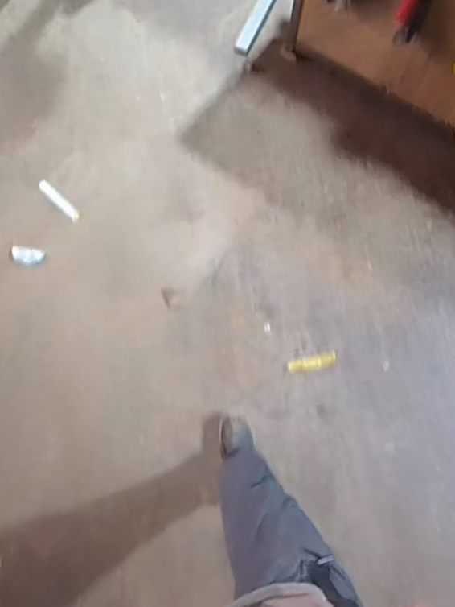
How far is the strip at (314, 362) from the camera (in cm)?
153.6
